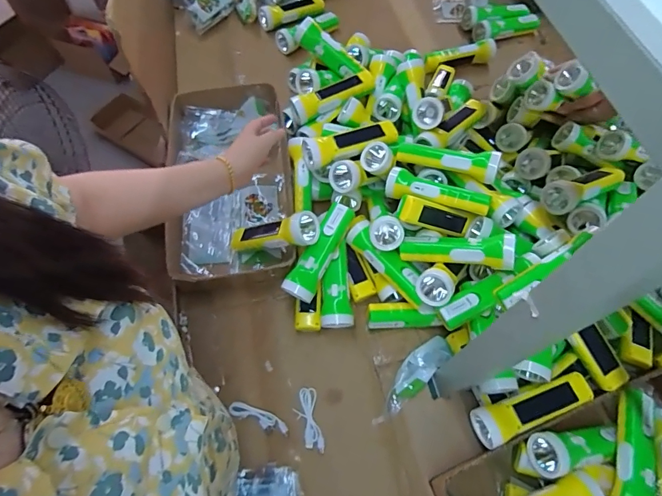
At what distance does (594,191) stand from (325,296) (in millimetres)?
490

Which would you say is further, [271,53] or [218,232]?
[271,53]

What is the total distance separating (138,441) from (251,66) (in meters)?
1.031

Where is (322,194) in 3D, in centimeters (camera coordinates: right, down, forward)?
(-1.6, -10.4, 81.1)

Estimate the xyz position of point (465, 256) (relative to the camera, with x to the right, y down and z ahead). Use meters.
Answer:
(0.204, 0.013, 0.631)

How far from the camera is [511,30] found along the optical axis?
109.1cm

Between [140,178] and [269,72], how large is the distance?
2.195 ft

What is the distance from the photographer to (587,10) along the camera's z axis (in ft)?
1.008

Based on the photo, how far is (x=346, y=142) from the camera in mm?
732

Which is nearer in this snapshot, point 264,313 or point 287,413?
point 287,413

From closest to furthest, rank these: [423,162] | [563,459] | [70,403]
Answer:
[70,403]
[563,459]
[423,162]

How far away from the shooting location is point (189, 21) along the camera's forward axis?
1076mm

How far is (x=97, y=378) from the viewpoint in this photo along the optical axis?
271 millimetres

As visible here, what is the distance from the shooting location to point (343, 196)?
74.3 cm

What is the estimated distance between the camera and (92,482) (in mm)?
233

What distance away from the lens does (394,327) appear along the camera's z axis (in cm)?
69.7

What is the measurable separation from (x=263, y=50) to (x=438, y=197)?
69.1cm

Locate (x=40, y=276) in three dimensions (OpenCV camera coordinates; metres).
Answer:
(-0.160, 0.016, 0.229)

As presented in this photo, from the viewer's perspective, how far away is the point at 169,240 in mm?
701

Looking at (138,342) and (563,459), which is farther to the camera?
(563,459)

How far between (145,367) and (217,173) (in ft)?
1.101

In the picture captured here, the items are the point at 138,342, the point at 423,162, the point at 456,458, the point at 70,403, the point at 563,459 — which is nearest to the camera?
the point at 70,403

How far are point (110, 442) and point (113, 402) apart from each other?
26mm
